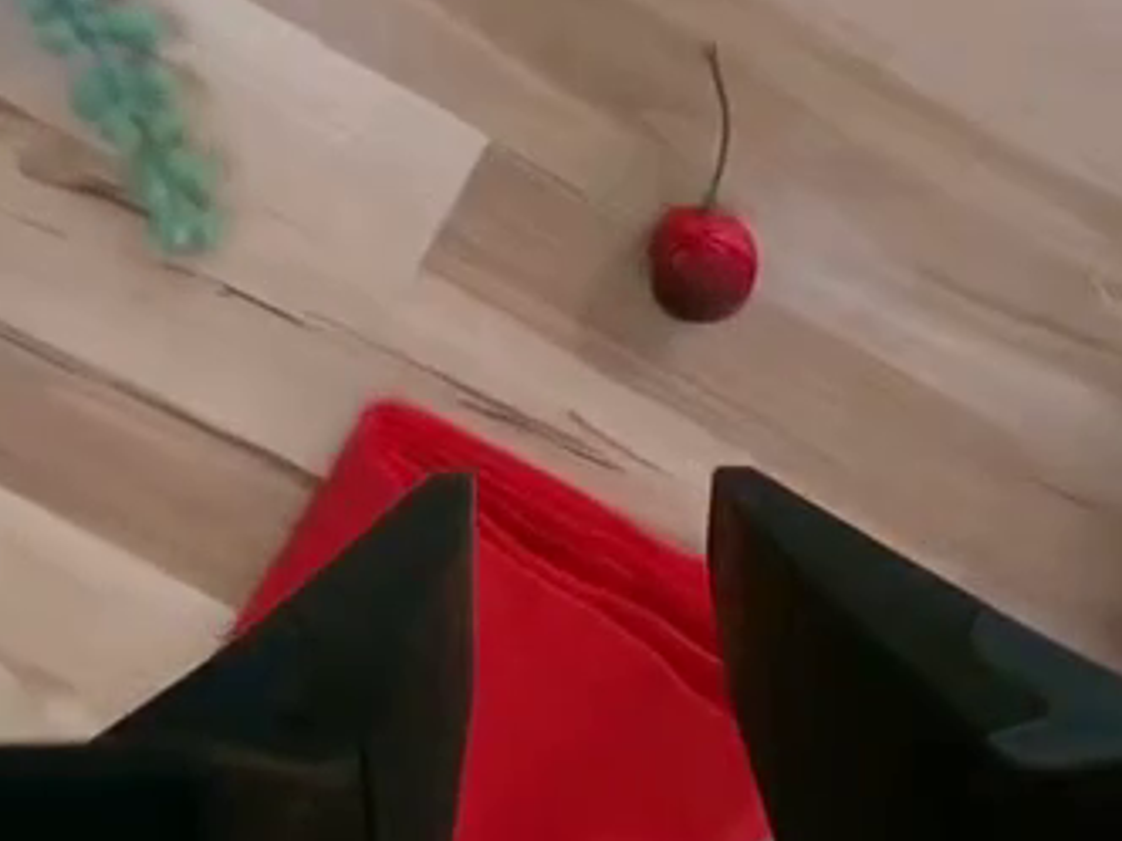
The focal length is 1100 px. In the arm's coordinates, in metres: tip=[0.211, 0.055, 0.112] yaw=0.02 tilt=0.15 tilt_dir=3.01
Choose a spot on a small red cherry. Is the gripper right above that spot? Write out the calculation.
Small red cherry: at (704, 261)
Where the gripper would land: (646, 226)
Error right in the image ≈ 0.012 m
Error up in the image ≈ -0.003 m
Image right, in the arm's axes = (cos(yaw), sin(yaw)) = (cos(0.02), sin(0.02)) = (1.000, 0.020)
Image up, in the arm's axes = (-sin(yaw), cos(yaw)) = (-0.020, 1.000)
Move = error right * image right + error up * image up = 0.012 * (1.000, 0.020) + (-0.003) * (-0.020, 1.000) = (0.012, -0.003) m
Goal = tip + move = (0.211, 0.055) + (0.012, -0.003) = (0.223, 0.052) m
Distance to move = sqrt(0.012^2 + (-0.003)^2) = 0.012 m
Lined up (within 0.02 m)? 0.012 < 0.02, so yes
